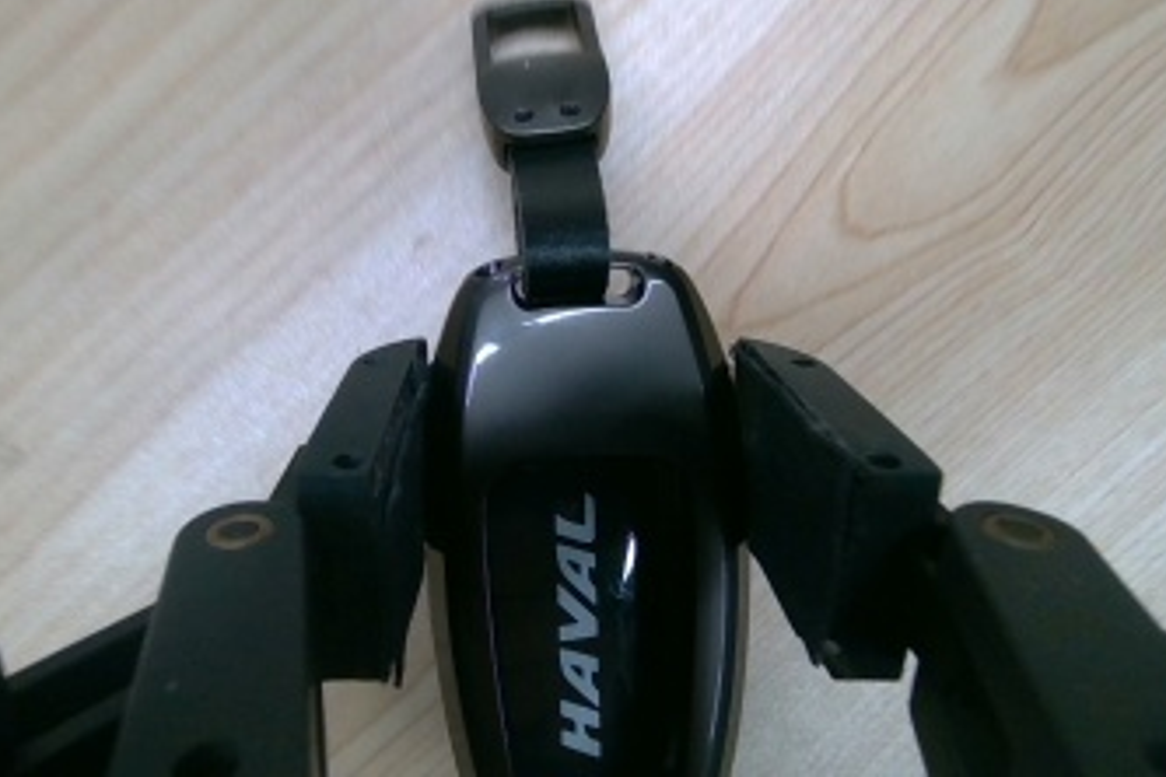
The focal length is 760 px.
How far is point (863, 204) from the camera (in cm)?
13.7
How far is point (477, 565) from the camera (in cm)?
9.3
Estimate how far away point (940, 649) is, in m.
0.07
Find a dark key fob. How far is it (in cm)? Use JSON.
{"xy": [590, 558], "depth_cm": 9.2}
